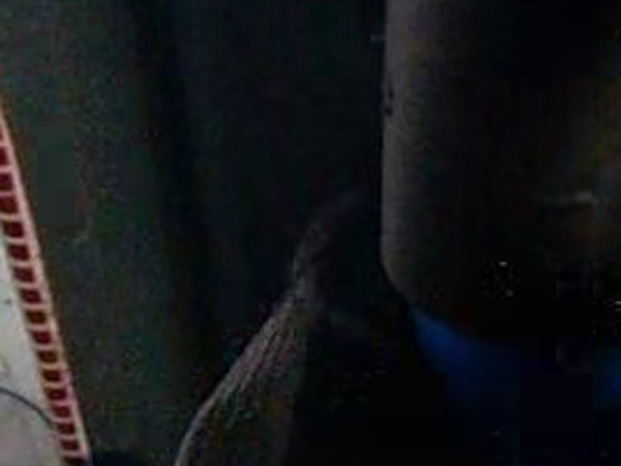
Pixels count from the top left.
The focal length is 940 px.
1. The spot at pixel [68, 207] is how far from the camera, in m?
0.670 meters
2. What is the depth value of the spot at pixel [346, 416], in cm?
6.2 centimeters
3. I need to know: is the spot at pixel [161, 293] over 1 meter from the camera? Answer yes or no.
no
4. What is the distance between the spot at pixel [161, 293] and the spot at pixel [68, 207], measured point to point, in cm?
10.0 centimeters
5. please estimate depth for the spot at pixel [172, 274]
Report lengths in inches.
28.2 inches
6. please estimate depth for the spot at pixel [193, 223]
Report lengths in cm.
68.1 centimeters
